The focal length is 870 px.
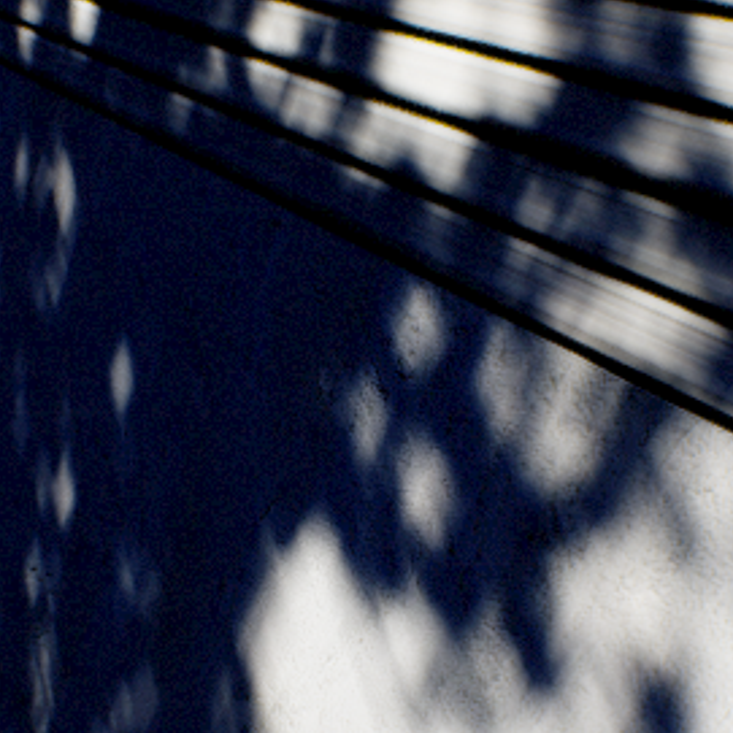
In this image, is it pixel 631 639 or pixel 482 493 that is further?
pixel 482 493

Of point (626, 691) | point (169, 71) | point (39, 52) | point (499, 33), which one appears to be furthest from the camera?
point (39, 52)

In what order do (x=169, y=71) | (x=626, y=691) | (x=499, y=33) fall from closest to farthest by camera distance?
(x=626, y=691)
(x=499, y=33)
(x=169, y=71)

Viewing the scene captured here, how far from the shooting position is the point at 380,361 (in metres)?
2.19

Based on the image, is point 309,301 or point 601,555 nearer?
point 601,555

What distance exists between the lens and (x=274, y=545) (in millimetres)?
2325

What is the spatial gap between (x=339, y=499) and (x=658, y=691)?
2.93 feet

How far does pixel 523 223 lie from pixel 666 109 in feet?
1.14

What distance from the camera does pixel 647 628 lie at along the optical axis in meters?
1.68

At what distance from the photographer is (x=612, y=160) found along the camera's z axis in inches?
74.3

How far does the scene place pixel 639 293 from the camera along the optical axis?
1.80 meters

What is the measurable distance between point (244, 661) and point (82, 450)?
3.47 ft

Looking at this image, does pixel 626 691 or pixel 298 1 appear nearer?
pixel 626 691

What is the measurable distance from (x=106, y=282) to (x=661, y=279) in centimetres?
191

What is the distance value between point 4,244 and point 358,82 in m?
1.84

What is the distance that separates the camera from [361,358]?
7.32 feet

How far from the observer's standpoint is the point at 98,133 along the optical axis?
3136 millimetres

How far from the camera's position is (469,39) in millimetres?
2166

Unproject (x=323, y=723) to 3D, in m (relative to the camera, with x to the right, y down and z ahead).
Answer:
(-0.11, 0.93, 2.13)

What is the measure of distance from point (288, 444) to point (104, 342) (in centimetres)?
97

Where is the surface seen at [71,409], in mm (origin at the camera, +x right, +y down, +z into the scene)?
(-1065, 167, 3041)

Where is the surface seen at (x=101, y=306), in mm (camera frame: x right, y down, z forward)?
(-929, -192, 2999)

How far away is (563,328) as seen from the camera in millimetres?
1893
